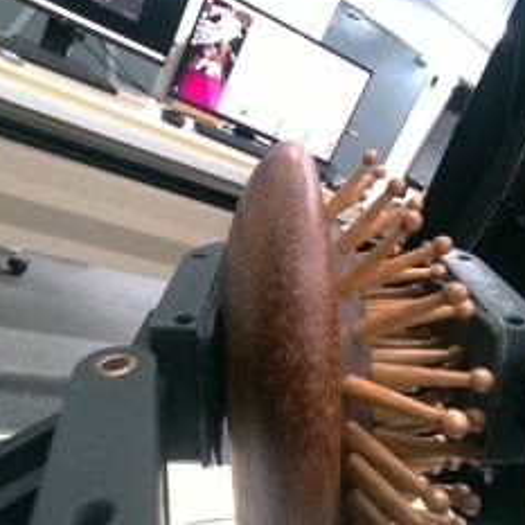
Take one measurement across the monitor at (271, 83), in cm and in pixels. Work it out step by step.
Real size ≈ 59.8 cm
Edge pixels: (189, 39), (346, 123)
Apparent size = √((346 - 189)² + (123 - 39)²) = 178 px
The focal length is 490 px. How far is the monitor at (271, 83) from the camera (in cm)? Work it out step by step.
Distance = focal length · real size / apparent size = 490 · 59.8 / 178 = 164.6 cm
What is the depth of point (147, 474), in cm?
5.3
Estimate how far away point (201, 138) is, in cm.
138.4
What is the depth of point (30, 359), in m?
1.354
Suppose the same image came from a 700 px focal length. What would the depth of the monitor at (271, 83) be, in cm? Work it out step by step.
Distance = focal length · real size / apparent size = 700 · 59.8 / 178 = 235.2 cm
